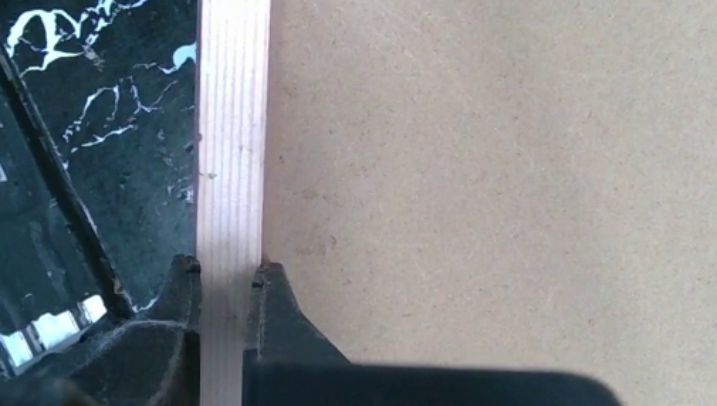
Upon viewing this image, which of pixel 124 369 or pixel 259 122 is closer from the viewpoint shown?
pixel 124 369

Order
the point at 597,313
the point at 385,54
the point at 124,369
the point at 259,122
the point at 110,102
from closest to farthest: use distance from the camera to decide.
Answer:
the point at 124,369, the point at 259,122, the point at 385,54, the point at 597,313, the point at 110,102

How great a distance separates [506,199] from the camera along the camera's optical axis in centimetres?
16.9

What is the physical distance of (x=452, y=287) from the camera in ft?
0.561

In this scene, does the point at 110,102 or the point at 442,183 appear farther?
the point at 110,102

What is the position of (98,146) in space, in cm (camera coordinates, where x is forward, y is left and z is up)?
(26.5, 11.8, 2.5)

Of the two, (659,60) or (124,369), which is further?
(659,60)

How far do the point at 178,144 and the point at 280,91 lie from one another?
0.412ft

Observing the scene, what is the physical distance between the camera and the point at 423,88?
16.0 centimetres

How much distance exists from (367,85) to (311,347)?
0.085m

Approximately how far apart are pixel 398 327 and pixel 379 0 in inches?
3.36

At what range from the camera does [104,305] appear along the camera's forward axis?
0.278 meters

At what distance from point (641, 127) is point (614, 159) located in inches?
0.42

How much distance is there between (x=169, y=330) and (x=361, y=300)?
80 millimetres

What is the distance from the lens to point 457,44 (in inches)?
6.27

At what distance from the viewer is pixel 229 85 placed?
0.130 meters

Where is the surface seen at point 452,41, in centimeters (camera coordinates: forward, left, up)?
(15.9, -2.3, 4.0)

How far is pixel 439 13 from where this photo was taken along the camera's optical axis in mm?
157

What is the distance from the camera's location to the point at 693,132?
0.175 meters

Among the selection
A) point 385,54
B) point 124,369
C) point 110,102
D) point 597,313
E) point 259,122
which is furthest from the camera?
point 110,102

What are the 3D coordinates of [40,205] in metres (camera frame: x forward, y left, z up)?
(0.273, 0.150, -0.001)

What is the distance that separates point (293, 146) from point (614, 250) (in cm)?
9.2

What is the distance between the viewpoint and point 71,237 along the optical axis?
27.4 cm
